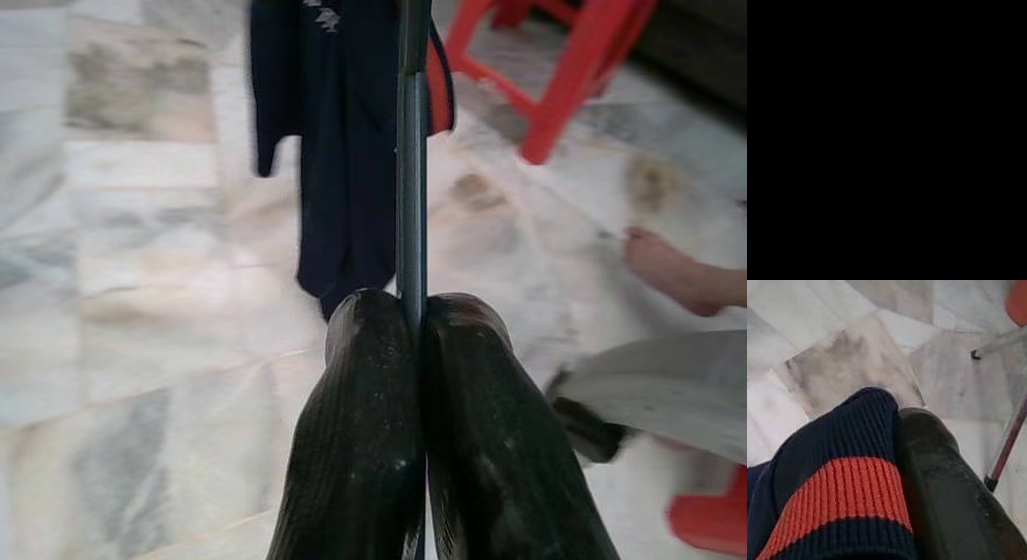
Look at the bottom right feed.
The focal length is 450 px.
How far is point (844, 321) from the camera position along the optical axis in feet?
4.066

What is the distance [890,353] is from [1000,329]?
0.376 m

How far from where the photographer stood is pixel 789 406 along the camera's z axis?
1.022m

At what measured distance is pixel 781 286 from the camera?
125.7 centimetres

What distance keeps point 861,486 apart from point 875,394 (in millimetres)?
24

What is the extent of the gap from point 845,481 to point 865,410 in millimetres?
16

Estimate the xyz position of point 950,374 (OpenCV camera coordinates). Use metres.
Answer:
(0.161, -0.117, 1.234)

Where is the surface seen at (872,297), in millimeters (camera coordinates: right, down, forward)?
(-46, -352, 1330)

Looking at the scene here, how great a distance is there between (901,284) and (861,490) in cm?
139.6

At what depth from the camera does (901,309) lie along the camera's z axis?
1.334 meters

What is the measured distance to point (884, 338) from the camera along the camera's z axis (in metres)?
1.244

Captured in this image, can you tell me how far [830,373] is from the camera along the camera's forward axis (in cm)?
111.6

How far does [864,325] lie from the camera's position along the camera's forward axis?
1252 millimetres

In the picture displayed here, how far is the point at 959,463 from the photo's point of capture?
73 mm

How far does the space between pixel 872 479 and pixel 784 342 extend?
111.6 centimetres

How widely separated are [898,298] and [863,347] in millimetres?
244

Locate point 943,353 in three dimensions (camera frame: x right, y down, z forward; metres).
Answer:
(0.148, -0.178, 1.272)

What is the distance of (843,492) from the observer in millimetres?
67
